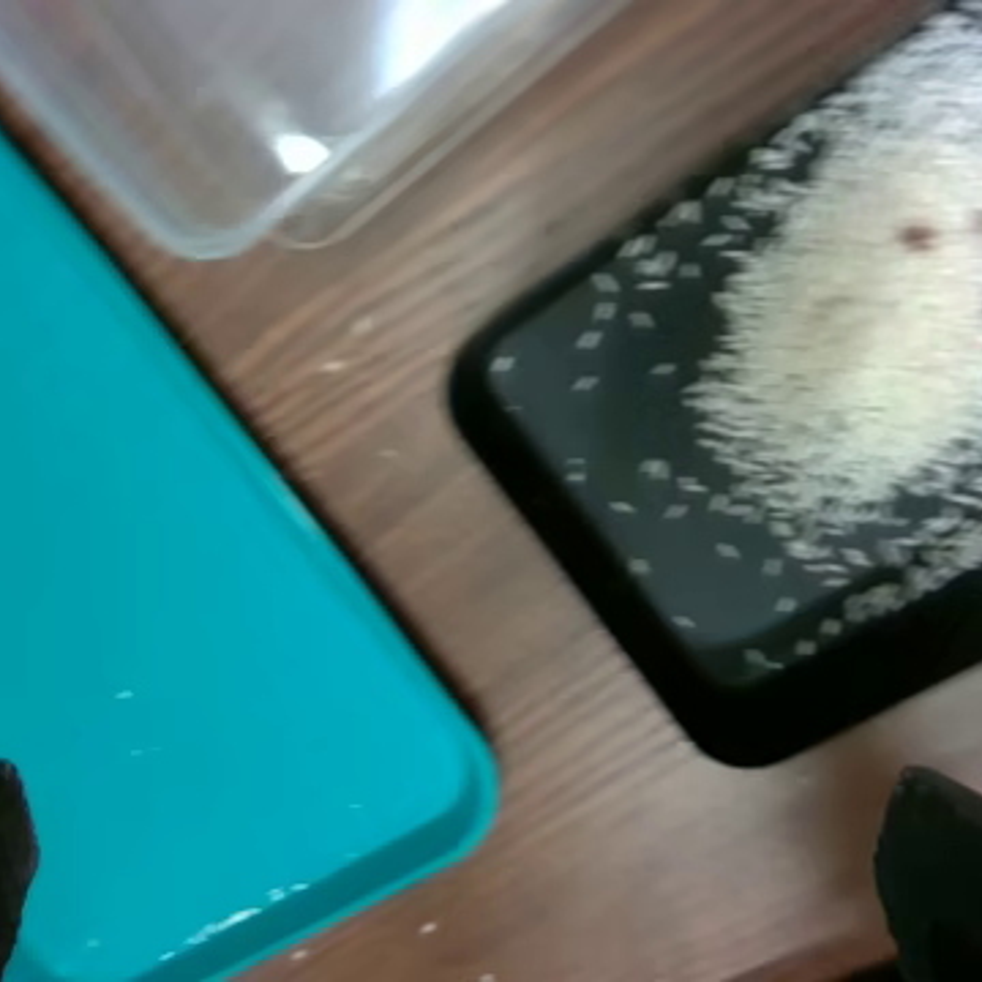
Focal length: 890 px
**need to line the fingers up with the black tray at (x=666, y=574), which way, left or right? Use a full sentence.**
With the gripper as reference, the black tray at (x=666, y=574) sits to the right.

**Estimate how much forward motion is left before the fingertips come level with the black tray at (x=666, y=574). Roughly is fine. Use a full sentence.**
The black tray at (x=666, y=574) lies ahead of the gripper tips, along the gripper axis, by 22 centimetres.

